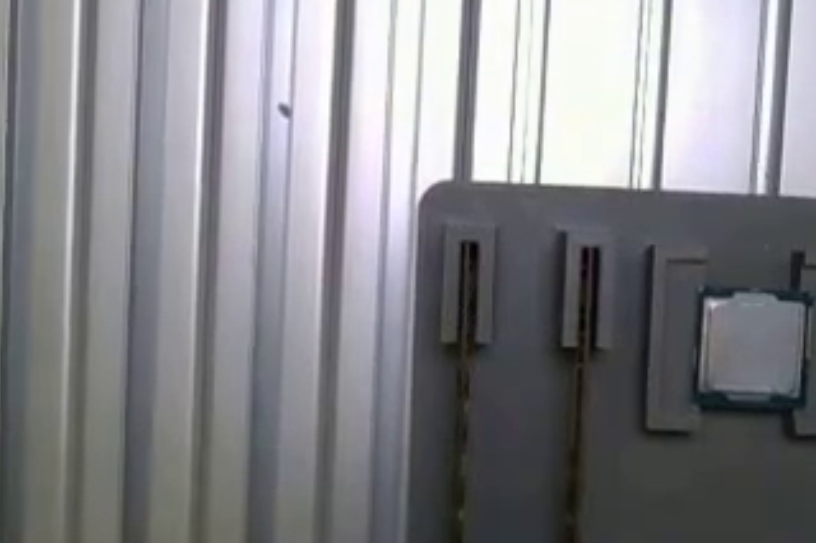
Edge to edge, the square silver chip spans 3.4 cm.
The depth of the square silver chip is 31.0 cm.
